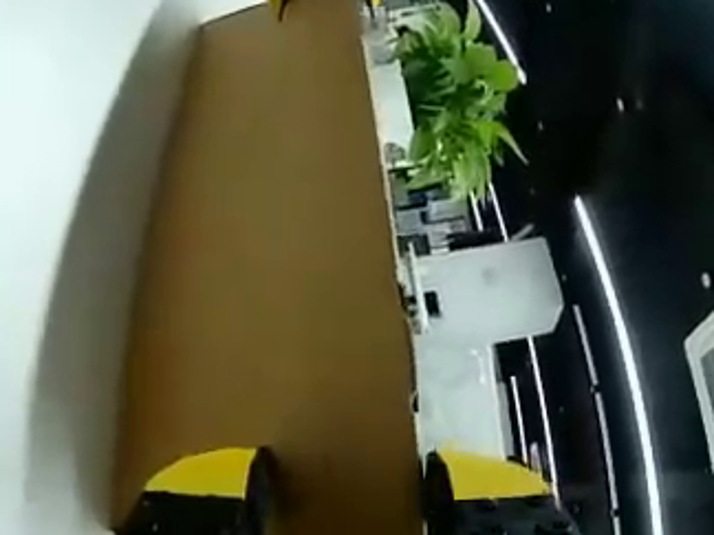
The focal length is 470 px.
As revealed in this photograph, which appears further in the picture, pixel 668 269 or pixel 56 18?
pixel 668 269

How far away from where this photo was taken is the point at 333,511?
10.5 cm

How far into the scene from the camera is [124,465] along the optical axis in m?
0.13

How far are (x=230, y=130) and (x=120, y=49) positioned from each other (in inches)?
2.64

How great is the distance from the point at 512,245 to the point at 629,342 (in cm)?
229.3

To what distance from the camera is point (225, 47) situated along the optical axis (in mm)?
224

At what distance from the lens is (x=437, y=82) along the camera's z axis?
738mm

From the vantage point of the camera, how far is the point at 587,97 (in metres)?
3.44

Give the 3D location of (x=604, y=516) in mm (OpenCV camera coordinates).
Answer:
(2776, 2789, 4085)

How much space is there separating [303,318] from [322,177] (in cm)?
5.3

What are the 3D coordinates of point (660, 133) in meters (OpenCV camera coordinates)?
(2.053, -0.865, 2.544)

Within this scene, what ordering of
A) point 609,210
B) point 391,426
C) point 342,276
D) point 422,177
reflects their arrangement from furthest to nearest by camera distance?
point 609,210 > point 422,177 > point 342,276 > point 391,426

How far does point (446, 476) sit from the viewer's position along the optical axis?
9.7cm

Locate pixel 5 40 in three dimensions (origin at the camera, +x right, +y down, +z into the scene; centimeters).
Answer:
(-11.4, -7.3, 10.5)

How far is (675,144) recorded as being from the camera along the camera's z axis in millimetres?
2395

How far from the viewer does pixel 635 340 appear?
3297 millimetres

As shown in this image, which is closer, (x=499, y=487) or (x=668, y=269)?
(x=499, y=487)

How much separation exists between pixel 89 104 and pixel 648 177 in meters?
3.50

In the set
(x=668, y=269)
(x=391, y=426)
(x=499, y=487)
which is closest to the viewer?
(x=499, y=487)

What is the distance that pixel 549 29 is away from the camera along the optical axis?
12.106 ft

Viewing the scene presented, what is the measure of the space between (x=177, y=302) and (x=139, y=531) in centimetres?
9.3

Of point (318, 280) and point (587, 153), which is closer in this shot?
point (318, 280)

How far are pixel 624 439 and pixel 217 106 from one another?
191.69 inches
